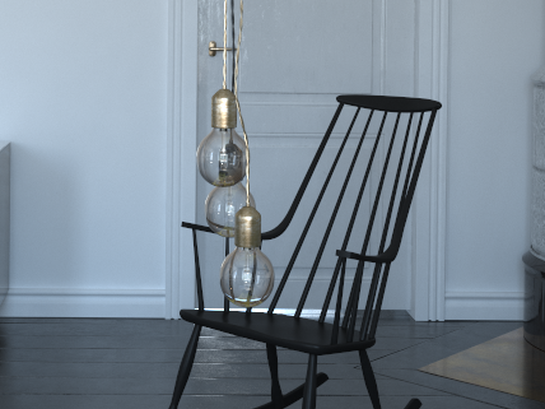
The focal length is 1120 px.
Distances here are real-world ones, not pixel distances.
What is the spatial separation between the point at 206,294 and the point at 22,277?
782 mm

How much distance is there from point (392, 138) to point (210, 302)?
4.99 feet

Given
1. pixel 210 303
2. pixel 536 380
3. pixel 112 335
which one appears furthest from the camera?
pixel 210 303

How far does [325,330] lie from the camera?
338 cm

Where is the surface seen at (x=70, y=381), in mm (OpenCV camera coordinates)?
(-695, 603, 3933)

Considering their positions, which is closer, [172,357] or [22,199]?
[172,357]

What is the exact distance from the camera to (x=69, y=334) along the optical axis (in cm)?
449

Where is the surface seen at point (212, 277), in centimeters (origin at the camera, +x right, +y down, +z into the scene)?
(-26, 30, 485)

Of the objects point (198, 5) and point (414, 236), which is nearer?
point (198, 5)

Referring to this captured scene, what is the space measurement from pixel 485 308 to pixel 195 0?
5.82ft

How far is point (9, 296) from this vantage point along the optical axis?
4.70 m

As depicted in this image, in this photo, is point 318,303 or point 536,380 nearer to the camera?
point 536,380

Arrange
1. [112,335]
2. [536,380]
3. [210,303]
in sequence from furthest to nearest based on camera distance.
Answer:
[210,303] → [112,335] → [536,380]

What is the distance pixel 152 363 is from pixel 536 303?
4.93 ft

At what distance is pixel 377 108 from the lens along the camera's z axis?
3707mm

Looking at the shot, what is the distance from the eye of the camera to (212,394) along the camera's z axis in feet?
12.7

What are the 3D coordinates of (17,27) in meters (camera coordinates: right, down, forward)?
(-1.06, -0.72, 4.53)

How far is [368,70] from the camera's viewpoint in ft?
15.7

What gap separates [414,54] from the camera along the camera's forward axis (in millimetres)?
4792

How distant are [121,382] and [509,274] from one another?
6.03ft

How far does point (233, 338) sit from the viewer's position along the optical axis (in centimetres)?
453

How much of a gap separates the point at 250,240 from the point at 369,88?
3354 millimetres

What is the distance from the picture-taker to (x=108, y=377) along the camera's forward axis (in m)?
3.99
